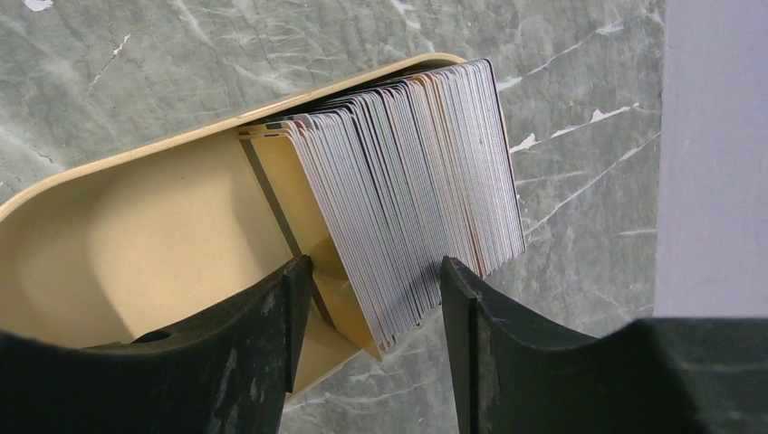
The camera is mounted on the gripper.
Query: Left or right of the claw is the tan oval tray located at (154, 236)?
Result: left
Query: Left or right of the claw is the credit cards located at (412, 191)?
Result: right
Query: Moving forward 3cm along where it's aimed, does the hand stay short of the credit cards located at (412, 191)? (yes/no)
Result: no
